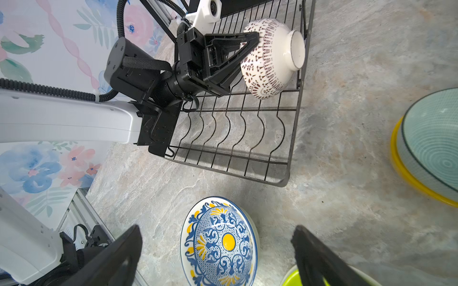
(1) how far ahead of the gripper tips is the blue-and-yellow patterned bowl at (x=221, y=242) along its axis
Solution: About 0.105 m.
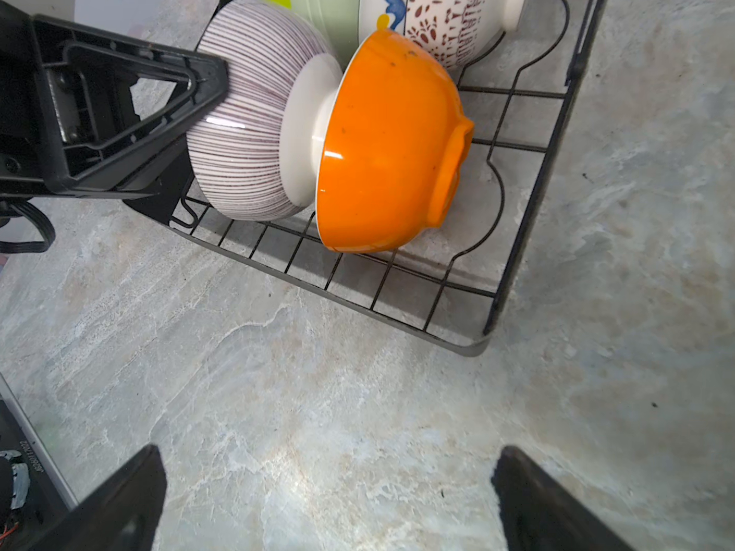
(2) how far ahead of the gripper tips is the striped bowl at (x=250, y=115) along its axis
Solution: About 0.113 m.
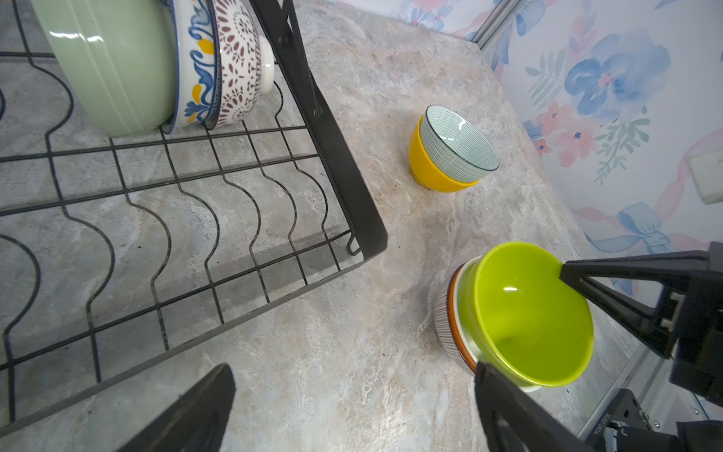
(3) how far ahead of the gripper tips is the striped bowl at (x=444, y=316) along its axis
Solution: About 0.113 m.
